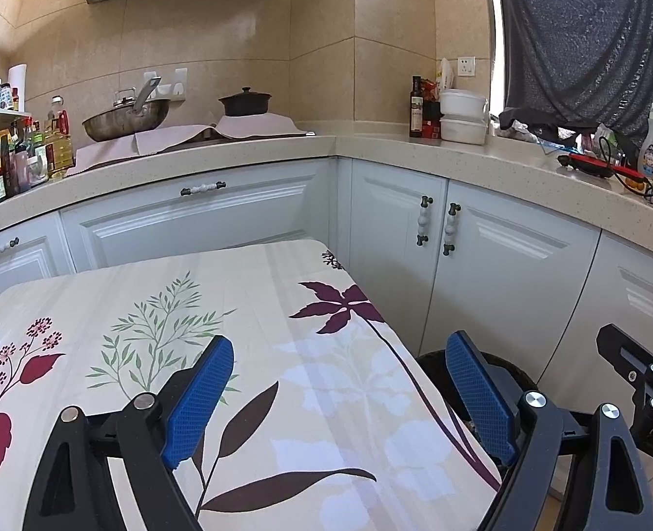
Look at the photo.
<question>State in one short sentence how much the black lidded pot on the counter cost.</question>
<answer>The photo can't show what the pot cost.</answer>
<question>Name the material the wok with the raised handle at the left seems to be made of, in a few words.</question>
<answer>Metal, probably steel</answer>
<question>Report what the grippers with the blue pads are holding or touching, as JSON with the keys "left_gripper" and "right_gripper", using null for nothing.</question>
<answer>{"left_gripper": null, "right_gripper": null}</answer>
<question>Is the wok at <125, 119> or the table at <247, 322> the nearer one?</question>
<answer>the table</answer>
